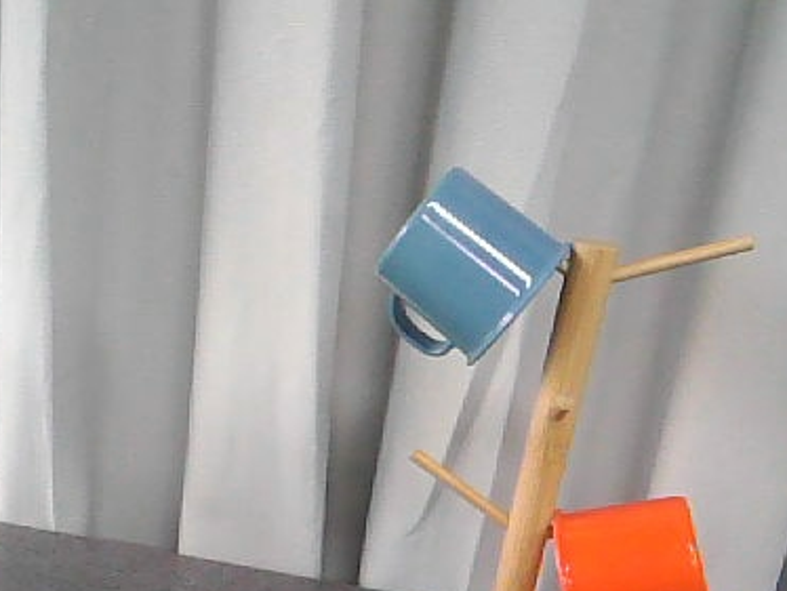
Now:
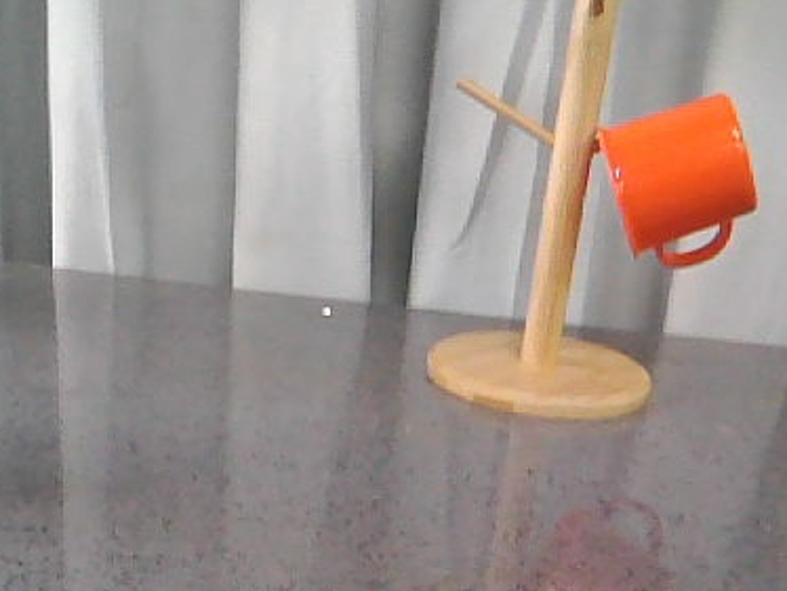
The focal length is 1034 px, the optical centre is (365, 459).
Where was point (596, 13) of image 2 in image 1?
[557, 419]
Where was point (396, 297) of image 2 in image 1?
[348, 567]
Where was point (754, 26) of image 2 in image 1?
[722, 365]
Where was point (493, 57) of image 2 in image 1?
[455, 369]
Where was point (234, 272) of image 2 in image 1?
[181, 535]
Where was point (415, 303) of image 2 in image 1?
[367, 581]
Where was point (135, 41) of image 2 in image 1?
[87, 312]
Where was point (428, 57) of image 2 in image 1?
[390, 346]
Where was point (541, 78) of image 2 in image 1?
[504, 394]
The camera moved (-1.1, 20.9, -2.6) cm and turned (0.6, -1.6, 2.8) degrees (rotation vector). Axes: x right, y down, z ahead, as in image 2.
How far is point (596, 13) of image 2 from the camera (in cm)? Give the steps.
In image 1: (557, 419)
Lens distortion: small
Without the rotation = (557, 419) rotated by (-0.6, 1.6, -2.8) degrees = (585, 420)
Shift in y = 420 - 13 = 407 px
Pixels from centre = 420 - 459 = -39 px
Depth = (focal length * move down - pixels from centre * move ahead) / shift = (1034 * 20.9 - (-39) * (-2.6)) / 407 = (21610.6 - 101.4) / 407 = 21509.2 / 407 = 52.8 cm
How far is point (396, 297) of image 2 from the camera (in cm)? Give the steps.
In image 1: (348, 567)
Lens distortion: small
Without the rotation = (348, 567) rotated by (-0.6, 1.6, -2.8) degrees = (382, 578)
Shift in y = 578 - 297 = 281 px
Pixels from centre = 578 - 459 = 119 px
Depth = (focal length * move down - pixels from centre * move ahead) / shift = (1034 * 20.9 - 119 * (-2.6)) / 281 = (21610.6 - (-309.4)) / 281 = 21920 / 281 = 78.0 cm
